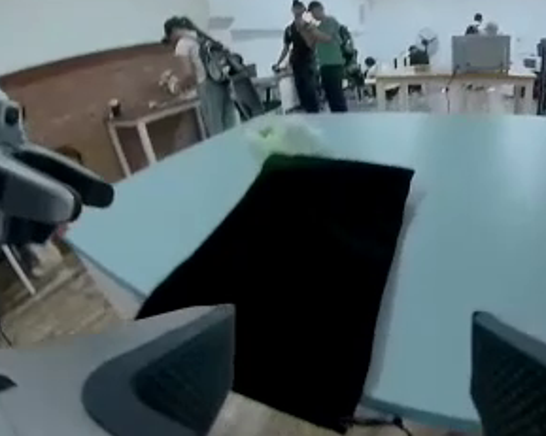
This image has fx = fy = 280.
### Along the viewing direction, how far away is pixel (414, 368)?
6.9 inches.

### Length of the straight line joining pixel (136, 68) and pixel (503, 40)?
135.0 inches.

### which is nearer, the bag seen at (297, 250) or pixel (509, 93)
The bag seen at (297, 250).

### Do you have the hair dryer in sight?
No.

